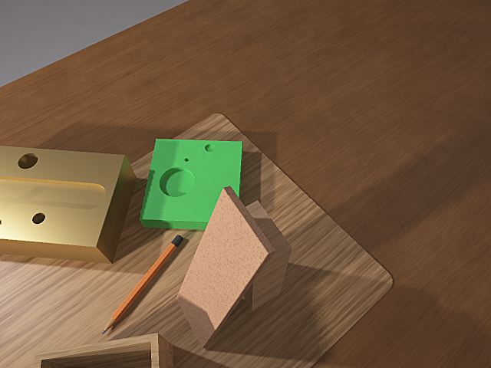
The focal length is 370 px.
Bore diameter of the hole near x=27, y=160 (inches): 0.9
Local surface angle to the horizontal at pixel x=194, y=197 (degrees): 0
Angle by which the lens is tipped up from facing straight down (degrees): 31
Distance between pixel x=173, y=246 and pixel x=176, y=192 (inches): 2.6
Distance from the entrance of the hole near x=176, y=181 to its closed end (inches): 0.3
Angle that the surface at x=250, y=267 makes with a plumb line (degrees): 22
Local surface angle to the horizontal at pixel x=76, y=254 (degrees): 90
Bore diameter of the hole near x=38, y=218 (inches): 0.5
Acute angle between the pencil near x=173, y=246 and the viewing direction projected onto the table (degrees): 35
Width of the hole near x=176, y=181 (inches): 1.6
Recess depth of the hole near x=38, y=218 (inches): 0.5
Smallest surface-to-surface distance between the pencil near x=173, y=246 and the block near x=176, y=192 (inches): 0.4
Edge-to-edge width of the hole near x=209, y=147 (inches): 0.5
